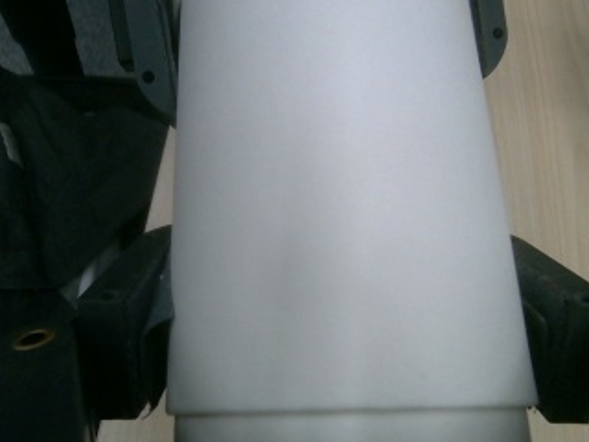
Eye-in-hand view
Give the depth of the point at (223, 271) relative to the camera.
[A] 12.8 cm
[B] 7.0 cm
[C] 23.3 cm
[B] 7.0 cm
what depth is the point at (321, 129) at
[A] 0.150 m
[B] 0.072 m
[B] 0.072 m
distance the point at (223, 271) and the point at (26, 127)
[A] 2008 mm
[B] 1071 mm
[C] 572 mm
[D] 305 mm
[D] 305 mm
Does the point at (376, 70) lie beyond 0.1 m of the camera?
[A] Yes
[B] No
[B] No
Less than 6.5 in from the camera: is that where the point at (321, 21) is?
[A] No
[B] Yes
[B] Yes
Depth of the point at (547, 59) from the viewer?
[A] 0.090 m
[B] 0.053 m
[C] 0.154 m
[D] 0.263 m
[D] 0.263 m
